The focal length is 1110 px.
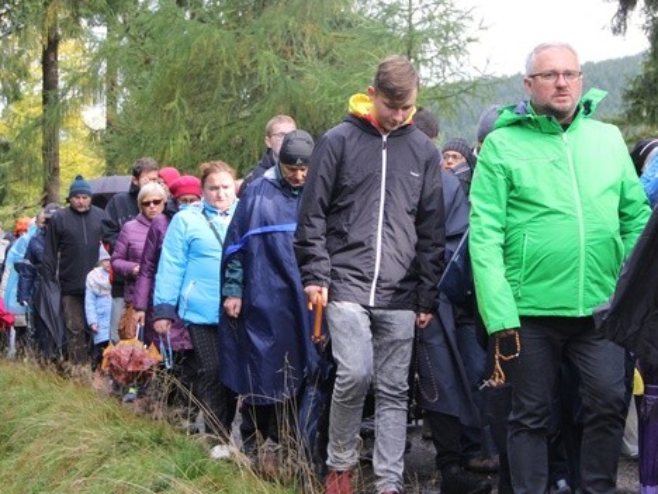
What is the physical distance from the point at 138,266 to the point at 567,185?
526 cm

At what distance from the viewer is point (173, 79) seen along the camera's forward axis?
50.8 feet

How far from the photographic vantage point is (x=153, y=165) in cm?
1001

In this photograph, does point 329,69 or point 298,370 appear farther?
point 329,69

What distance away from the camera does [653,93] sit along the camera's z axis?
18691 mm

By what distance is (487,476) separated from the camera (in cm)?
674

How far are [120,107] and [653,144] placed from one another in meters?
11.8

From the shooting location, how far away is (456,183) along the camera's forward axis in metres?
6.50

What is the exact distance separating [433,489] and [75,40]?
19.2 meters

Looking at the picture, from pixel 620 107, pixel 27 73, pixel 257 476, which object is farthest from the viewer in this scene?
pixel 27 73

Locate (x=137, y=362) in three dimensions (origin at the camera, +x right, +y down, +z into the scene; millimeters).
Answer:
(-1336, 802, 7712)

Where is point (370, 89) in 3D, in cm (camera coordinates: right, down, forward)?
(21, -78, 552)

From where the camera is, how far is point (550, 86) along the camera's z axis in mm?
4851

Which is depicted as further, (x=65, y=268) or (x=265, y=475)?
(x=65, y=268)

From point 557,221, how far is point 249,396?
2351 millimetres

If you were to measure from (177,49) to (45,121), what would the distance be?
24.9 ft

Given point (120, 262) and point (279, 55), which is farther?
point (279, 55)

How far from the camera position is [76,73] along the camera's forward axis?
1954 cm

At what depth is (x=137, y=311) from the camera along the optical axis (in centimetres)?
795

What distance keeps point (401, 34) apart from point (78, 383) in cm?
683

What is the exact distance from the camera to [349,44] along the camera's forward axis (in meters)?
14.4

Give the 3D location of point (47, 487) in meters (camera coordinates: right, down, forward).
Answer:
(-1.50, 1.28, 5.91)

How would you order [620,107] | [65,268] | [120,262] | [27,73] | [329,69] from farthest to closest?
[27,73] > [620,107] > [329,69] > [65,268] > [120,262]
